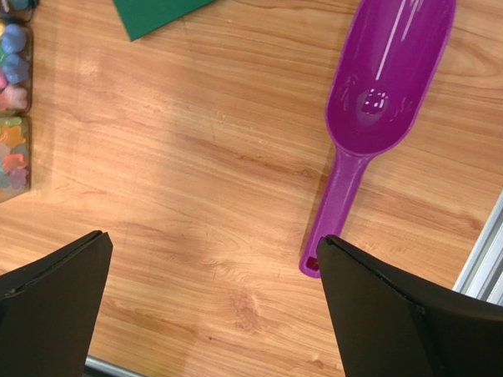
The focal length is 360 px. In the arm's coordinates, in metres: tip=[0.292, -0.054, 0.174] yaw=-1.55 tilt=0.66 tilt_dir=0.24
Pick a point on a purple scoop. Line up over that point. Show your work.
Purple scoop: at (398, 35)
Going straight down, the gripper lands at: (247, 172)
Offset right in the picture ≈ 0.099 m
Offset up in the picture ≈ 0.099 m
Picture right, in the arm's axes = (cos(yaw), sin(yaw)) = (cos(-1.55), sin(-1.55)) = (0.021, -1.000)
Picture up, in the arm's axes = (-sin(yaw), cos(yaw)) = (1.000, 0.021)
Move = offset right × picture right + offset up × picture up = 0.099 × (0.021, -1.000) + 0.099 × (1.000, 0.021) = (0.101, -0.097) m
Goal = tip + move = (0.292, -0.054) + (0.101, -0.097) = (0.393, -0.151) m
Distance to move = √(0.101² + (-0.097)²) = 0.140 m
Lined up before moving (within 0.02 m)? 0.140 ≥ 0.02, so no
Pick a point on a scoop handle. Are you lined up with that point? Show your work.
Scoop handle: at (349, 164)
Going straight down, the gripper lands at: (247, 172)
Offset right in the picture ≈ 0.075 m
Offset up in the picture ≈ 0.015 m
Picture right, in the arm's axes = (cos(yaw), sin(yaw)) = (cos(-1.55), sin(-1.55)) = (0.021, -1.000)
Picture up, in the arm's axes = (-sin(yaw), cos(yaw)) = (1.000, 0.021)
Move = offset right × picture right + offset up × picture up = 0.075 × (0.021, -1.000) + 0.015 × (1.000, 0.021) = (0.017, -0.075) m
Goal = tip + move = (0.292, -0.054) + (0.017, -0.075) = (0.309, -0.129) m
Distance to move = √(0.017² + (-0.075)²) = 0.077 m
Lined up (within 0.02 m)? 0.077 ≥ 0.02, so no
